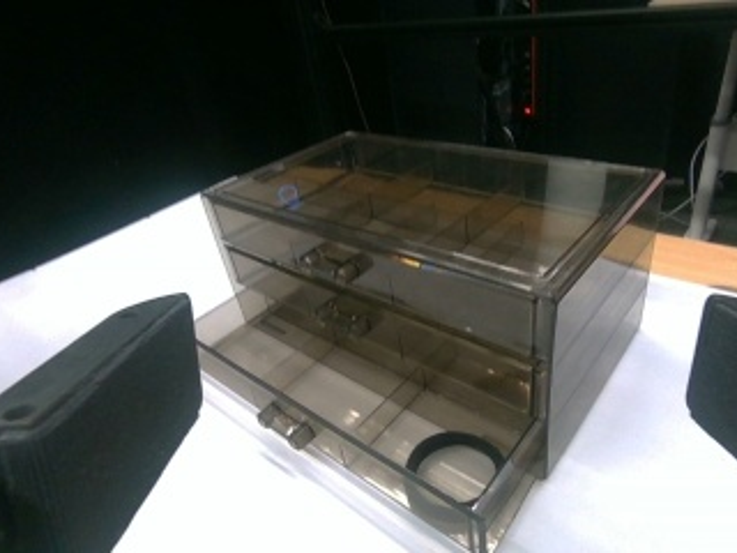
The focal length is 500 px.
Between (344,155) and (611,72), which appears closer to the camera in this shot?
(344,155)

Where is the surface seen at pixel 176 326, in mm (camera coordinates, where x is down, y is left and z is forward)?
(8, 29, 77)

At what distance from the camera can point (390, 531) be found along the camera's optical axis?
0.217 m

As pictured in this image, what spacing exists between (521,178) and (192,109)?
2.963 ft

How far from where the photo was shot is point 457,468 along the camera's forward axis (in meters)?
0.235

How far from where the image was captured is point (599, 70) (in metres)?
1.601

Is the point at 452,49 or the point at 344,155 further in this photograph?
the point at 452,49

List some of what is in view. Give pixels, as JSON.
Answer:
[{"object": "black ring", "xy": [457, 457]}]

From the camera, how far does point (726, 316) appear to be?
0.070 metres

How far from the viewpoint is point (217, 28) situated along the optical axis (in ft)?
3.393

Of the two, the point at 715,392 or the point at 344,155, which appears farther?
the point at 344,155

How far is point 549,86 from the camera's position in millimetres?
1834

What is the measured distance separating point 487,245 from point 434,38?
0.999m

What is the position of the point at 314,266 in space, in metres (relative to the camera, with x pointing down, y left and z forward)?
(-0.005, 0.029, 0.269)

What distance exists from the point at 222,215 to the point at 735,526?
297mm

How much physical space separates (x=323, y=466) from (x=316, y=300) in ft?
0.290

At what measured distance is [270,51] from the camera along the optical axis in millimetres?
1156

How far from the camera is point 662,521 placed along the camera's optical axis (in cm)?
20.2
